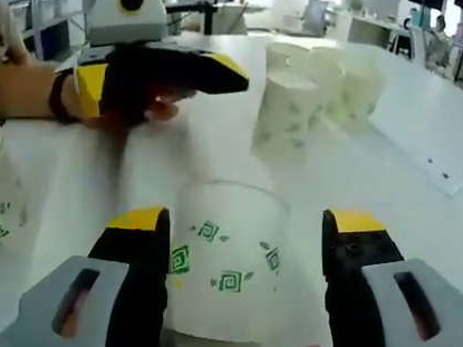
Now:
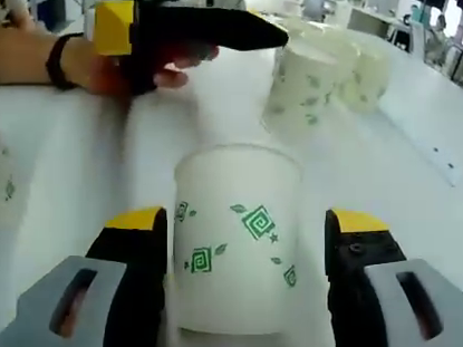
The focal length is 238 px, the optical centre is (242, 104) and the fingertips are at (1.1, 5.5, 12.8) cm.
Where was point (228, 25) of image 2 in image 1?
[199, 68]
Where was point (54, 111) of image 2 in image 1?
[58, 143]
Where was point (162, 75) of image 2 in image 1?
[152, 110]
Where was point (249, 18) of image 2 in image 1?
[215, 63]
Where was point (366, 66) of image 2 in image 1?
[352, 85]
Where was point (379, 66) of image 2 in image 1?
[367, 83]
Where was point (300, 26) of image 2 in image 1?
[287, 50]
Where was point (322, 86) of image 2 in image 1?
[304, 112]
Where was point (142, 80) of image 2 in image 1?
[134, 115]
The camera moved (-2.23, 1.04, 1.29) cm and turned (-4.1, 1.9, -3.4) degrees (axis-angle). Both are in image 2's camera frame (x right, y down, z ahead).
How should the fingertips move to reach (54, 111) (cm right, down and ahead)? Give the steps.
Match in image 1: (58, 143)
Lens distortion: too large to triangulate
Depth by eye ≈ 20.8 cm
Right of the camera ≈ -21.6 cm
Down from the camera ≈ 0.8 cm
Offset = (right, down, depth) − fingertips = (-21.6, 0.8, 20.8) − (1.1, 5.5, 12.8) = (-22.7, -4.7, 8.0) cm
If I closed now, would that point be between the fingertips? no
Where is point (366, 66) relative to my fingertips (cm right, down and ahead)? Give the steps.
Match in image 1: (352, 85)
Lens distortion: too large to triangulate
Depth by eye ≈ 26.5 cm
Right of the camera ≈ 15.4 cm
Down from the camera ≈ -4.7 cm
Offset = (right, down, depth) − fingertips = (15.4, -4.7, 26.5) − (1.1, 5.5, 12.8) = (14.3, -10.2, 13.7) cm
If I closed now, would that point be between the fingertips? no
